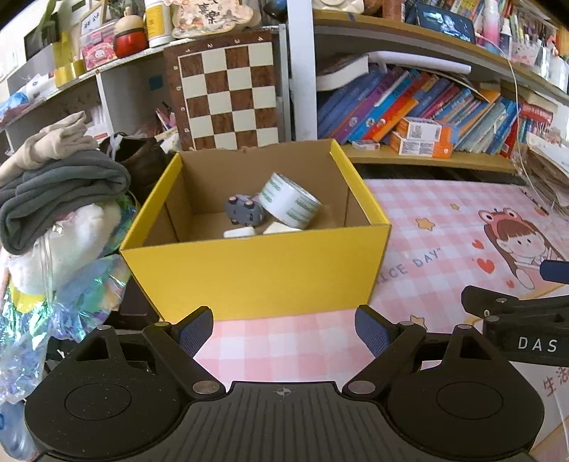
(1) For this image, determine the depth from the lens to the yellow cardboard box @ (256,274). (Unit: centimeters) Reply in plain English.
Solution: Relative to the camera, the yellow cardboard box @ (256,274) sits at a depth of 23.2 cm.
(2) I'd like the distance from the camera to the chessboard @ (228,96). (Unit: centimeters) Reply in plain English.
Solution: In camera coordinates, the chessboard @ (228,96) has a depth of 31.4 cm.
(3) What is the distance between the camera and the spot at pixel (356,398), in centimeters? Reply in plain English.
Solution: The spot at pixel (356,398) is at a depth of 5.6 cm.
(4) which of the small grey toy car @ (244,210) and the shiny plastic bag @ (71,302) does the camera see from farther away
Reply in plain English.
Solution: Of the small grey toy car @ (244,210) and the shiny plastic bag @ (71,302), the one farther from the camera is the small grey toy car.
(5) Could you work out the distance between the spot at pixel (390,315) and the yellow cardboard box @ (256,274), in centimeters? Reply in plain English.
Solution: The spot at pixel (390,315) and the yellow cardboard box @ (256,274) are 16.2 cm apart.
